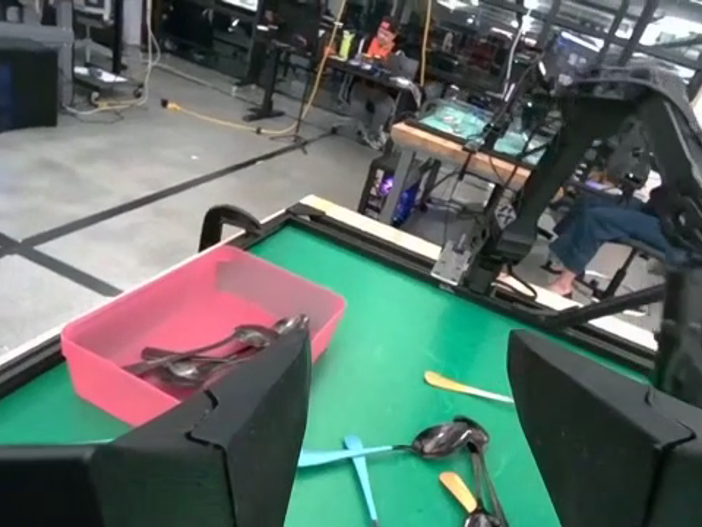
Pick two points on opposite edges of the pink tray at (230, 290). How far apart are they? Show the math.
Physical span ~ 27.0 cm
Opposite edges: (70, 376), (316, 285)
Span in the image = sqrt((316 - 70)**2 + (376 - 285)**2) = 262 px
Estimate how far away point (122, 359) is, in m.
0.472
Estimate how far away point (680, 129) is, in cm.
48.8
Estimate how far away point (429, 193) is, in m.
2.993
